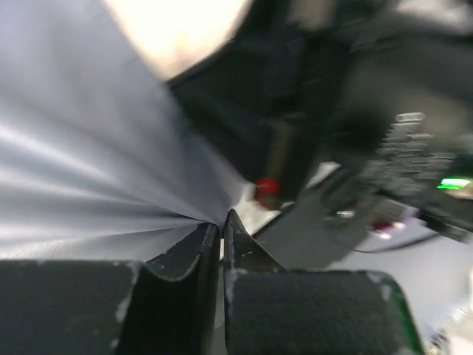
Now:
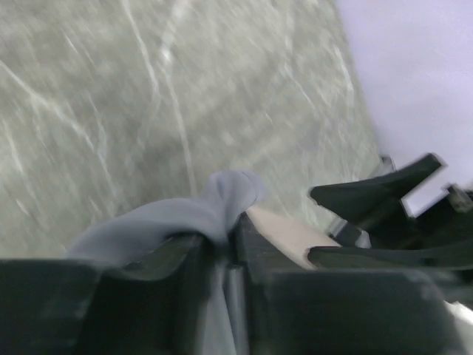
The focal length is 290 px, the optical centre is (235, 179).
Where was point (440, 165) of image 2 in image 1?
moved
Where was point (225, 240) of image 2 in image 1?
moved
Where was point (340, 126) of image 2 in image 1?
out of view
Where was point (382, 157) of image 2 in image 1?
out of view
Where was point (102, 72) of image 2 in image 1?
out of view
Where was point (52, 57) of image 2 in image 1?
out of view
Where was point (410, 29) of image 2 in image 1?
out of view
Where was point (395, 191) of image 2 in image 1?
moved
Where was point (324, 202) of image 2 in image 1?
moved
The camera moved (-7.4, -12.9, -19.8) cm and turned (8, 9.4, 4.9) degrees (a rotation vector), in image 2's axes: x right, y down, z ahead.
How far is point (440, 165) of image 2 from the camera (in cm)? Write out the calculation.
Match in image 1: it moved, so can't triangulate
Depth by eye ≈ 25.9 cm
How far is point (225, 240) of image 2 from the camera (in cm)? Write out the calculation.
Match in image 1: it moved, so can't triangulate
Depth by eye ≈ 12.2 cm
